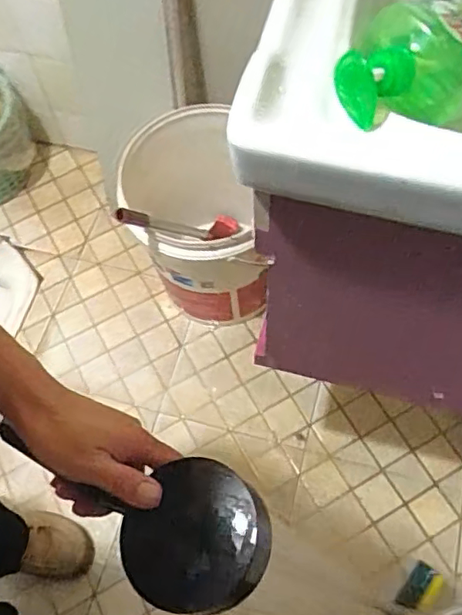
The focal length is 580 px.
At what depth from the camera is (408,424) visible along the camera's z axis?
1152mm

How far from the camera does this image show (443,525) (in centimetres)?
104.1

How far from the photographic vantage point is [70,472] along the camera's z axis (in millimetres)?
368

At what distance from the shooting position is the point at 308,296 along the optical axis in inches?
24.32

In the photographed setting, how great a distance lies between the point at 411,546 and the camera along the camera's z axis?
102.9cm

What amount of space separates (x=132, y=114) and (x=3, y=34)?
12.30 inches

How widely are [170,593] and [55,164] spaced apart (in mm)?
1338

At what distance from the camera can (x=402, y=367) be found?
0.694m

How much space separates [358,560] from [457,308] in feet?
2.151

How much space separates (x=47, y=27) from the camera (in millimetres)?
1183

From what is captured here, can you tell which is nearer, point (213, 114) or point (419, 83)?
point (419, 83)

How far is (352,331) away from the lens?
65.3 cm

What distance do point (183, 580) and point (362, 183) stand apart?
0.273 m

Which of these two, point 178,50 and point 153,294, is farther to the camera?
point 153,294

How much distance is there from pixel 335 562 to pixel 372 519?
0.103 m

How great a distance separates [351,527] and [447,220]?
80.9 cm

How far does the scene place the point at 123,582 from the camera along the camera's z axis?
3.332 ft

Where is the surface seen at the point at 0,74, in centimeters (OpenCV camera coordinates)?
(-51.7, -52.2, 132.3)

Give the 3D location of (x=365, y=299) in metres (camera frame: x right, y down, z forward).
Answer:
(0.138, -0.008, 0.593)

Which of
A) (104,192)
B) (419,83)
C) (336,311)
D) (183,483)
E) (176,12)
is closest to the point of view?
(183,483)

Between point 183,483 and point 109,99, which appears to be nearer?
point 183,483

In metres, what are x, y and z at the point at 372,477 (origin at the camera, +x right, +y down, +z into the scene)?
(0.269, 0.324, 1.095)

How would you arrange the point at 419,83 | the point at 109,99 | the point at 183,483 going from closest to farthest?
the point at 183,483 < the point at 419,83 < the point at 109,99
